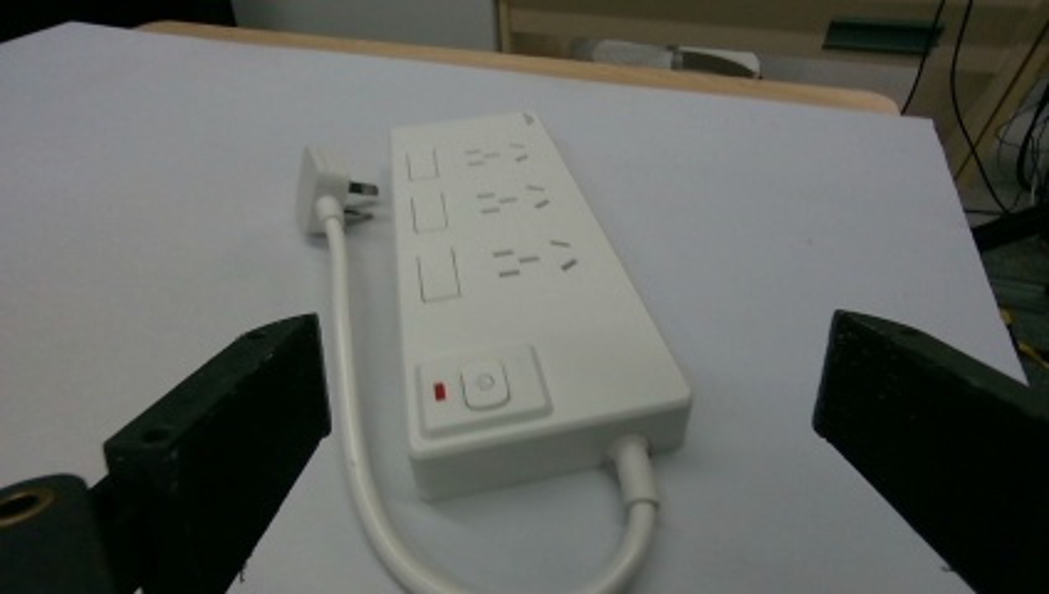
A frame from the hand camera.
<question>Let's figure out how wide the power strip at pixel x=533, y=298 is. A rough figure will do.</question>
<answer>Roughly 8 centimetres.</answer>
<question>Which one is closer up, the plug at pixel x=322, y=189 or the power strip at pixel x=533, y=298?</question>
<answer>The power strip.</answer>
